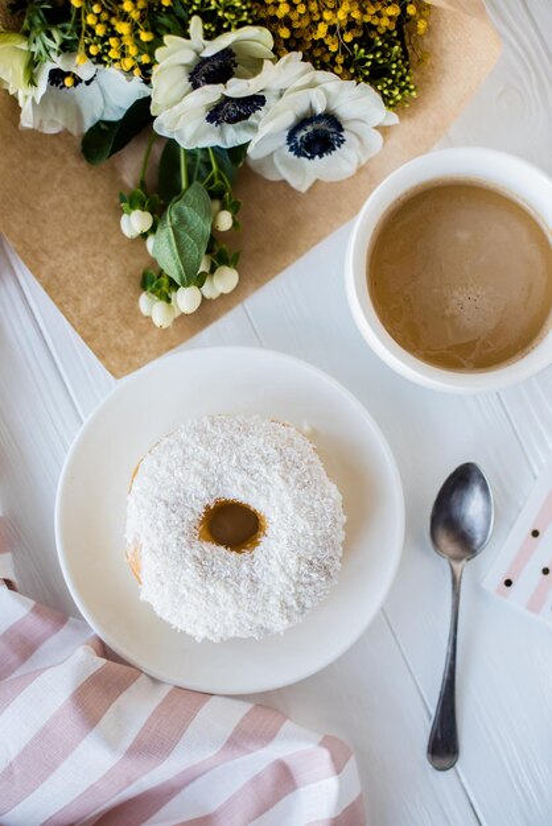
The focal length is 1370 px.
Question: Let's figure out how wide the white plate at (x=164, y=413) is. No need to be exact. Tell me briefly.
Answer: It measures about 15 cm.

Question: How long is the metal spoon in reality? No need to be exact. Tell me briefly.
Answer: Somewhere around 14 cm.

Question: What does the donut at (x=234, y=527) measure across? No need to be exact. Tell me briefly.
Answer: My estimate is 9 cm.

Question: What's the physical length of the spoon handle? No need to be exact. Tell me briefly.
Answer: 9 cm, roughly.

